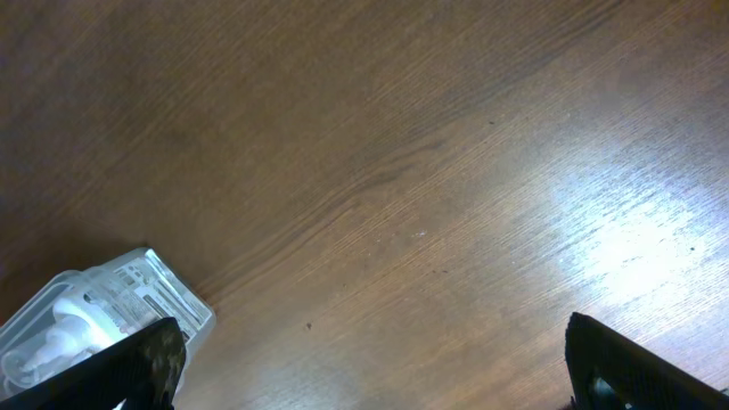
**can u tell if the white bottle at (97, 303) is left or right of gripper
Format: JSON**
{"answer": "left"}

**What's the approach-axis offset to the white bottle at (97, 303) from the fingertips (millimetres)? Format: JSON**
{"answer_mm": 160}

